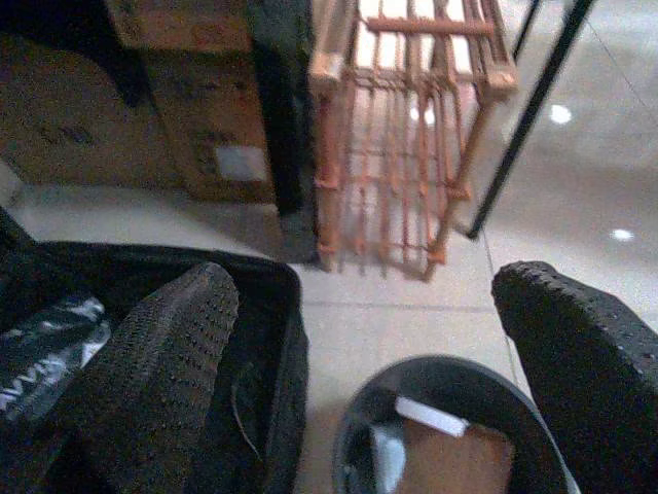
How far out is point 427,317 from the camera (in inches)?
29.09

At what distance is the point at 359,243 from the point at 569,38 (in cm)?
45.2

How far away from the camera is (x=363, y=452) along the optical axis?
1.744ft

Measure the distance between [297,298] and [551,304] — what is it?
17.43 inches

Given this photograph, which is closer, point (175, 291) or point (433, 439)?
point (175, 291)

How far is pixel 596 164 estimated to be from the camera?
0.942m

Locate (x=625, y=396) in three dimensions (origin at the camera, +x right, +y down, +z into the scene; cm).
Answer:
(4.2, 2.1, 5.9)

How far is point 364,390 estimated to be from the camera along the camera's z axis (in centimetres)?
48.2

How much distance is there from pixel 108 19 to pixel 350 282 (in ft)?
1.757

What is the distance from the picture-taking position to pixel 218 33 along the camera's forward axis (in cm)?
52.1

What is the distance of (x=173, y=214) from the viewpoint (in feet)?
2.777

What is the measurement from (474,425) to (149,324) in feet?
1.671

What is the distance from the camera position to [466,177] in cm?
57.4

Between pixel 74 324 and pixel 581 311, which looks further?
pixel 74 324

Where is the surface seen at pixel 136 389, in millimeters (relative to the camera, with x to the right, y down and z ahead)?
(-29, 21, 61)

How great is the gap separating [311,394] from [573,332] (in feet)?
2.031

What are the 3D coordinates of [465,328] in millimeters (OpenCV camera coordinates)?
(234, 144, 731)

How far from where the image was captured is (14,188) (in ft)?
2.770

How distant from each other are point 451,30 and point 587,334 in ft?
1.667

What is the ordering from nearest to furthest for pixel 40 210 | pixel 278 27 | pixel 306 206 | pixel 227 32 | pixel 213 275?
pixel 213 275
pixel 278 27
pixel 227 32
pixel 306 206
pixel 40 210

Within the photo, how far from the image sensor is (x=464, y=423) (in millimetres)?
496

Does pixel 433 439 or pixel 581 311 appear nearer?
pixel 581 311

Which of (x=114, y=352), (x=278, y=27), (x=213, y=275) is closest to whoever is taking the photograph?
(x=114, y=352)
